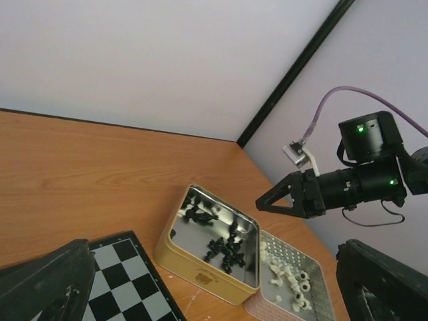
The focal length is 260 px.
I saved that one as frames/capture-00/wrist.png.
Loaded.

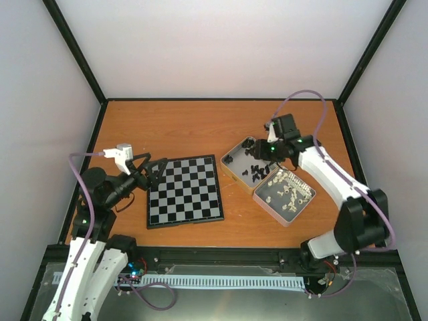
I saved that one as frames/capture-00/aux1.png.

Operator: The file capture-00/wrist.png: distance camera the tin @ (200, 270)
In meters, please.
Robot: 0.421m.
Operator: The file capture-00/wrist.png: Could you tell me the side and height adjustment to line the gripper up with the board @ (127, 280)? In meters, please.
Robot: 0.123m to the left, then 0.234m down.
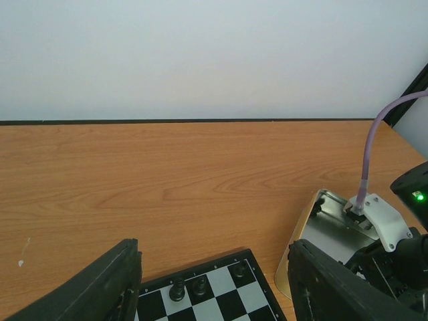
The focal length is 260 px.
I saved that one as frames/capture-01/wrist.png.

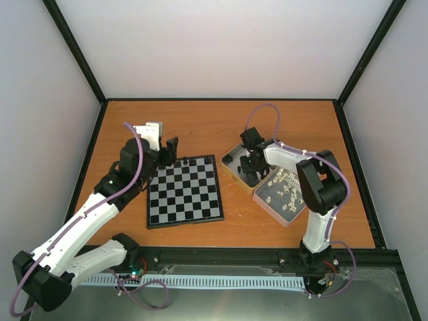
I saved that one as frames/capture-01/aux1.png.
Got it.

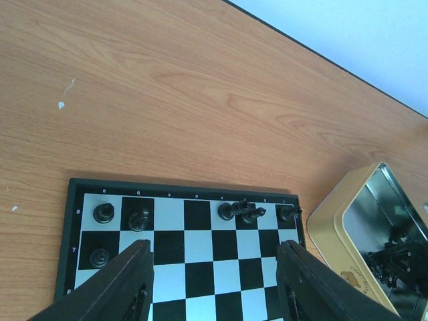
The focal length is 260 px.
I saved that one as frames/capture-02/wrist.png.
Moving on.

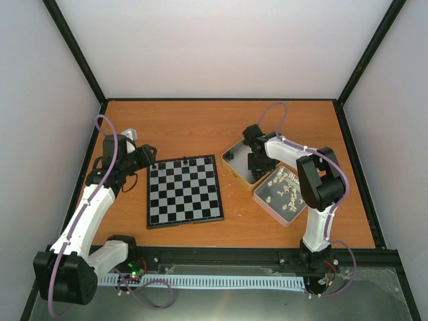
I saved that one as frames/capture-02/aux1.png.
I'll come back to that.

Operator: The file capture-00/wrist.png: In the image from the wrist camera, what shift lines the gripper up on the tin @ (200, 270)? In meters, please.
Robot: 0.023m to the left, then 0.265m down.
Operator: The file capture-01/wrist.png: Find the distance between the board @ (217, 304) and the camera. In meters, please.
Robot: 0.326m.
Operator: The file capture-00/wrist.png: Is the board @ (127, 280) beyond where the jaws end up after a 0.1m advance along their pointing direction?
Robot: Yep.
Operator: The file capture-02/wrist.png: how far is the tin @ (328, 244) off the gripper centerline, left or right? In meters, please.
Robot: 0.154m to the right.
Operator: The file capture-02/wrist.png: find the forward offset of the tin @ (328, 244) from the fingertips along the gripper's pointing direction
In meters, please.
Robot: 0.201m.
